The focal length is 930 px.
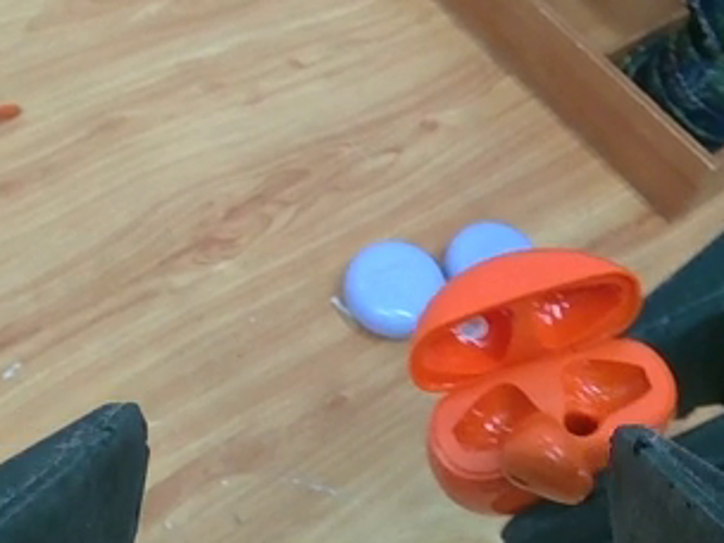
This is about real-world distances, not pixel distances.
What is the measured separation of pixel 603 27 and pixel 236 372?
1.107 ft

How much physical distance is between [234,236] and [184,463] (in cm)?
12.1

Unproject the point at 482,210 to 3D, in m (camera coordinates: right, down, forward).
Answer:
(0.064, -0.032, 0.500)

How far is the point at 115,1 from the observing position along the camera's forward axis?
538mm

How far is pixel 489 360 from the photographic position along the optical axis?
179 mm

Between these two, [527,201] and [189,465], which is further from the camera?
[527,201]

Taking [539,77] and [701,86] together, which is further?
[539,77]

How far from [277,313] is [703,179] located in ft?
0.767

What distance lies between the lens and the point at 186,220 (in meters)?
0.463

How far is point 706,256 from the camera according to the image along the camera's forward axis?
19.2cm

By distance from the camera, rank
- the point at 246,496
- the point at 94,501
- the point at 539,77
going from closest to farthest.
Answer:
the point at 94,501 → the point at 246,496 → the point at 539,77

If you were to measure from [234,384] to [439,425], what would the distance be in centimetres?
25.6

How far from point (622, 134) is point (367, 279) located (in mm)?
180

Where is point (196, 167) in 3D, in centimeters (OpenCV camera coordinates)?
(-8.5, -5.3, 48.2)

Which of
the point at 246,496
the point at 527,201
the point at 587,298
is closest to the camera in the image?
the point at 587,298

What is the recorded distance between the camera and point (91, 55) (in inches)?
20.14

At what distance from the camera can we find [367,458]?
1.343 ft

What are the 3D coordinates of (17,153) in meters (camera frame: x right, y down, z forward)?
(-0.171, -0.058, 0.467)

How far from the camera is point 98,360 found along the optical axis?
0.413 meters

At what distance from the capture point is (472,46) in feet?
1.872

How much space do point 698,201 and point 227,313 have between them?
26.7 centimetres

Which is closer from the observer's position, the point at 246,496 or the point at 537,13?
the point at 246,496

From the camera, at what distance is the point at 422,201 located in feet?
1.630
